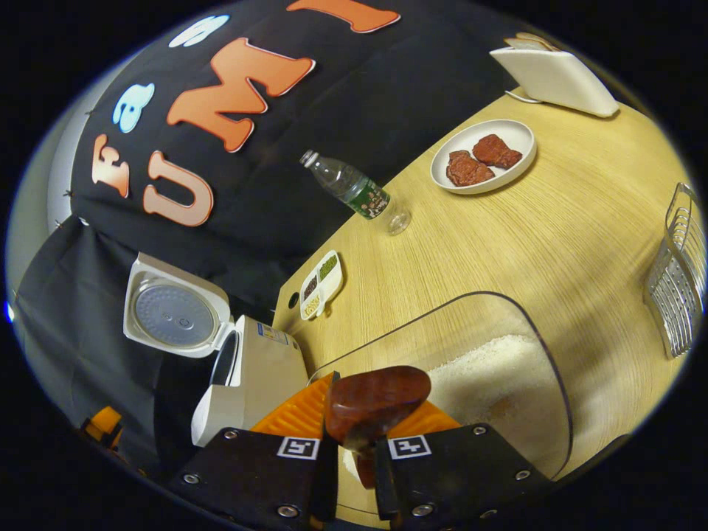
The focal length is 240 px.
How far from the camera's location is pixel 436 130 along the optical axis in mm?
496

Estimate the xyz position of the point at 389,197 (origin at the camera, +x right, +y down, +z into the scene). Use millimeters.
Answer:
(60, -132, 387)

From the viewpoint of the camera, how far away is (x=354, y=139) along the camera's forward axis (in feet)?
1.742

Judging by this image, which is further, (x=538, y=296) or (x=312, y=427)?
(x=538, y=296)

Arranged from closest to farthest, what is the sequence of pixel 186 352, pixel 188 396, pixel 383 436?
pixel 383 436
pixel 186 352
pixel 188 396

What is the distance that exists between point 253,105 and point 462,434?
71.6cm

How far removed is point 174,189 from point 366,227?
68.2cm

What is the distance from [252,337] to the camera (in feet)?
1.171

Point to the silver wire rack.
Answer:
[678,287]

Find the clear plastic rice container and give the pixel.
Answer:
[540,354]

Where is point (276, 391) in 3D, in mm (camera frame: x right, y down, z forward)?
(-110, 204, 282)

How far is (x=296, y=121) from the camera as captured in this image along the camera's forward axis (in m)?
0.482

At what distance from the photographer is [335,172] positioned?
34.2cm

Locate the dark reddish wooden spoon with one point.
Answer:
(377, 402)

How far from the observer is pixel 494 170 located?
0.937 feet

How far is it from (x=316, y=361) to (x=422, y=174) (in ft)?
1.617

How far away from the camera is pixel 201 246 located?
840mm

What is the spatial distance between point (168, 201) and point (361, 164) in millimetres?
703

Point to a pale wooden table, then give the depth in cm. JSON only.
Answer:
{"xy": [540, 244], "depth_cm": 19.1}

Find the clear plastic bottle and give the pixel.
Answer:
(353, 193)

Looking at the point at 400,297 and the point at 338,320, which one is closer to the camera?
the point at 400,297

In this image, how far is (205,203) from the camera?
673 mm
